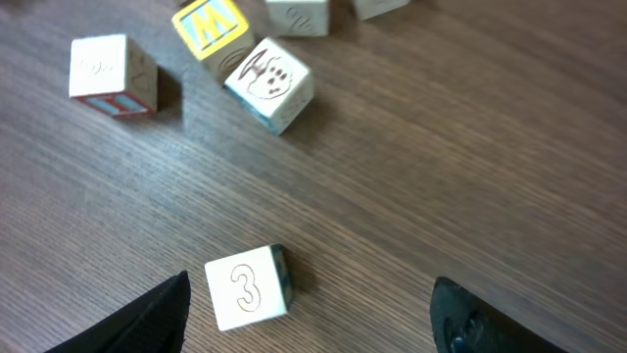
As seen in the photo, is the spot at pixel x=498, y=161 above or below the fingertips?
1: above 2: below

1

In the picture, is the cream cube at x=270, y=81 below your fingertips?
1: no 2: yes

1

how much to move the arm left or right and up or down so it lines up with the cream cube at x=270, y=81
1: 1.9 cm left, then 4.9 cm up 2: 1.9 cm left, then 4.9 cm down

1

